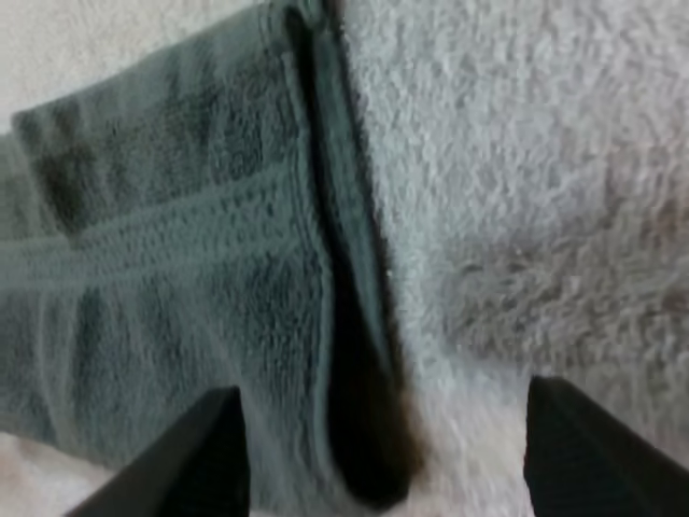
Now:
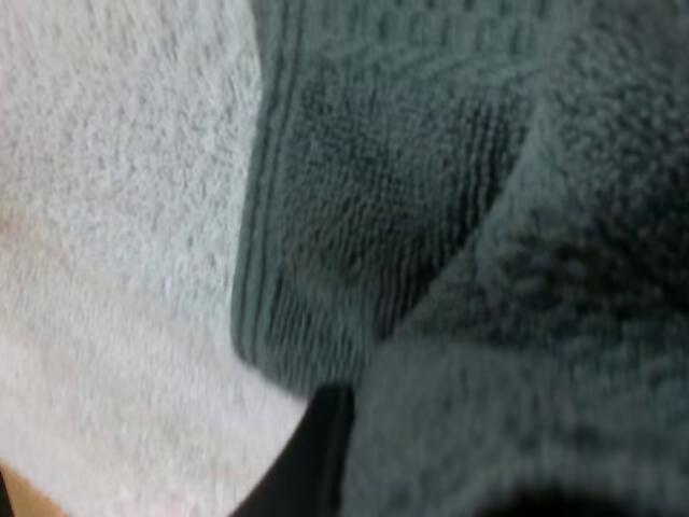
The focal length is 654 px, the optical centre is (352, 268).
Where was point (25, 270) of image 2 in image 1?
[23, 494]
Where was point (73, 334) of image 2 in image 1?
out of view
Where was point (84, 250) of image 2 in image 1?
[43, 474]
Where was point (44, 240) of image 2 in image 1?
[28, 472]
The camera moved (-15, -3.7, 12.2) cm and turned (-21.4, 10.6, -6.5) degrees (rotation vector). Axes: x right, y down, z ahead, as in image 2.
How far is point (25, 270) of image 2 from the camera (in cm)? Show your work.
In image 1: (23, 494)
Lens distortion: small
Corrected for the turn = (23, 494) rotated by (21.4, -10.6, 6.5) degrees = (-137, 204)
Parallax in x = -137 − 25 = -162 px
Pixels from centre = -137 − 352 = -489 px
Depth = (focal length × move right − pixels from centre × move ahead) / parallax = (654 × (-15) − (-489) × 12.2) / (-162) = (-9810 − (-5965.8)) / (-162) = -3844.2 / (-162) = 23.7 cm
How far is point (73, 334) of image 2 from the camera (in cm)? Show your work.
In image 1: out of view, so can't triangulate
Estimated depth ≈ 23.6 cm
